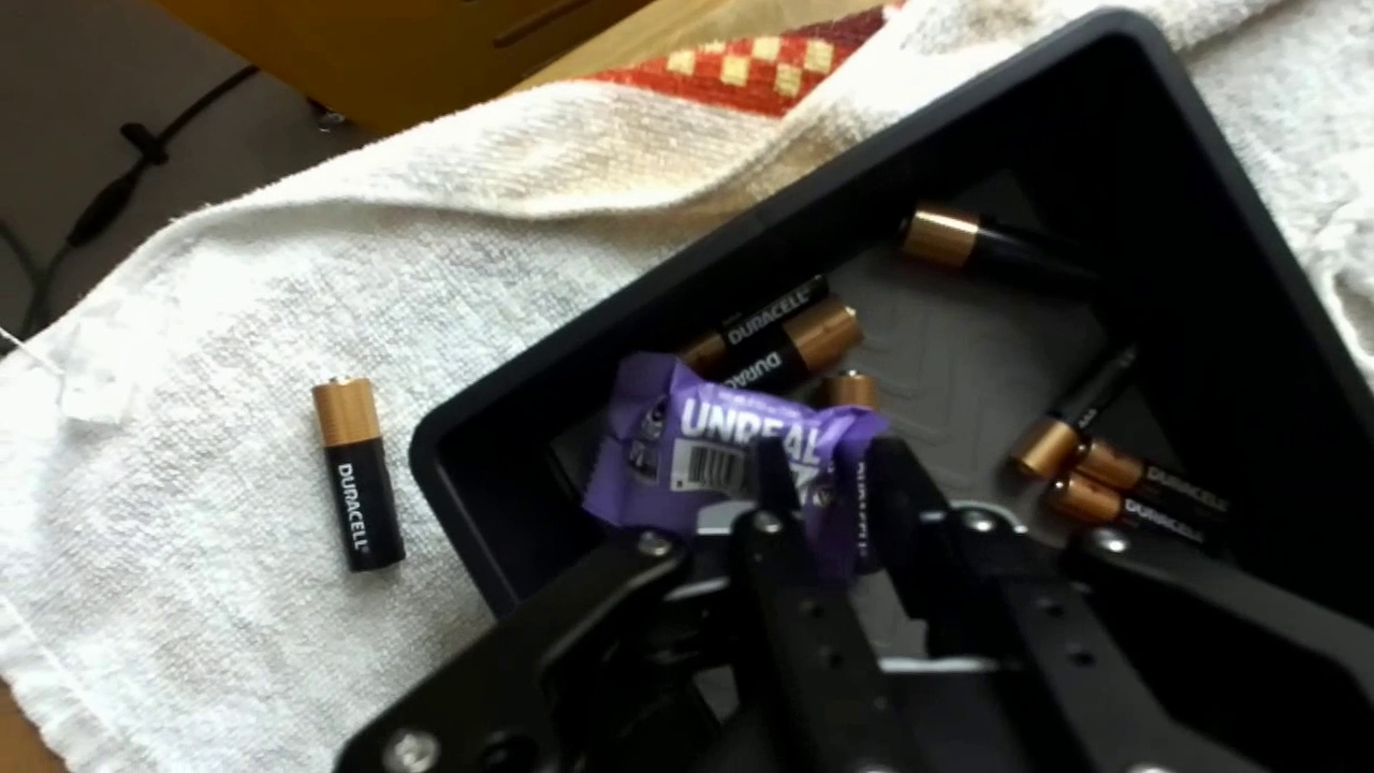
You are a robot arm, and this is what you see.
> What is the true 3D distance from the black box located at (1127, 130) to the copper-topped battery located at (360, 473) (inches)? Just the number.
7
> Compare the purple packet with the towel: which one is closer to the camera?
purple packet
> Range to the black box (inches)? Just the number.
6
